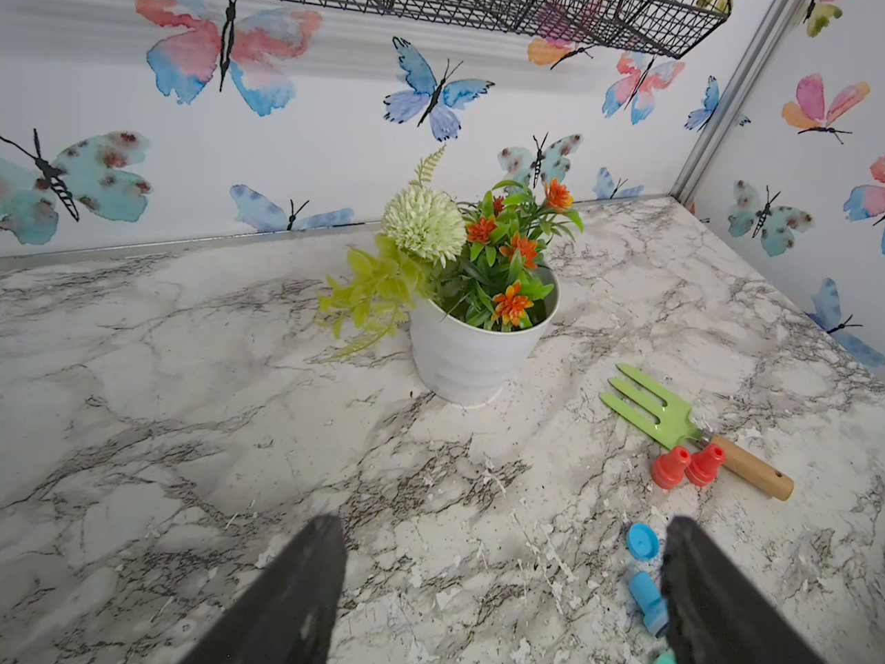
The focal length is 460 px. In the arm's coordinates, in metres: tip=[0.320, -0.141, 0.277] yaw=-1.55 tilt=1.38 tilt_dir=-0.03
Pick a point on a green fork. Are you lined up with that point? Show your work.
Green fork: pixel (651, 407)
Spot straight below the gripper: below the picture
Gap right in the picture ≈ 0.236 m
Gap up in the picture ≈ 0.257 m
Picture right, in the arm's axes = (cos(yaw), sin(yaw)) = (cos(-1.55), sin(-1.55)) = (0.021, -1.000)
Picture up, in the arm's axes = (-sin(yaw), cos(yaw)) = (1.000, 0.021)
Move = gap right * picture right + gap up * picture up = 0.236 * (0.021, -1.000) + 0.257 * (1.000, 0.021) = (0.262, -0.231) m
Target = tip + move = (0.320, -0.141) + (0.262, -0.231) = (0.582, -0.372) m
Distance to move = sqrt(0.262^2 + (-0.231)^2) = 0.349 m
Lined up (within 0.02 m)? 0.349 >= 0.02, so no
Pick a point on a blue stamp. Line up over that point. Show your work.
Blue stamp: pixel (646, 596)
Spot straight below the gripper: below the picture
Gap right in the picture ≈ 0.185 m
Gap up in the picture ≈ 0.089 m
Picture right, in the arm's axes = (cos(yaw), sin(yaw)) = (cos(-1.55), sin(-1.55)) = (0.021, -1.000)
Picture up, in the arm's axes = (-sin(yaw), cos(yaw)) = (1.000, 0.021)
Move = gap right * picture right + gap up * picture up = 0.185 * (0.021, -1.000) + 0.089 * (1.000, 0.021) = (0.093, -0.183) m
Target = tip + move = (0.320, -0.141) + (0.093, -0.183) = (0.413, -0.324) m
Distance to move = sqrt(0.093^2 + (-0.183)^2) = 0.205 m
Lined up already (within 0.02 m)? 0.205 >= 0.02, so no
